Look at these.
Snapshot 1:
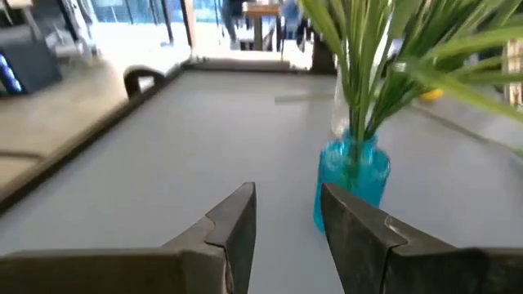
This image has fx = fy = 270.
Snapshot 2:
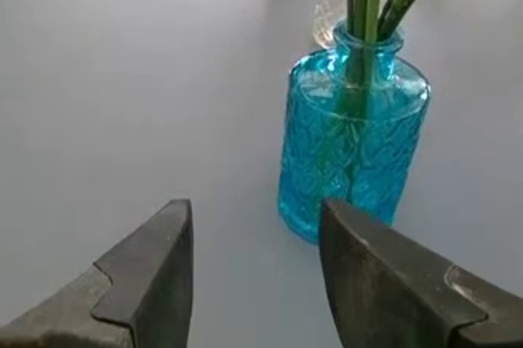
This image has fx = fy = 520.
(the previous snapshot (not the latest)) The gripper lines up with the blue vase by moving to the right.
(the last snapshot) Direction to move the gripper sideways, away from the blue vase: left.
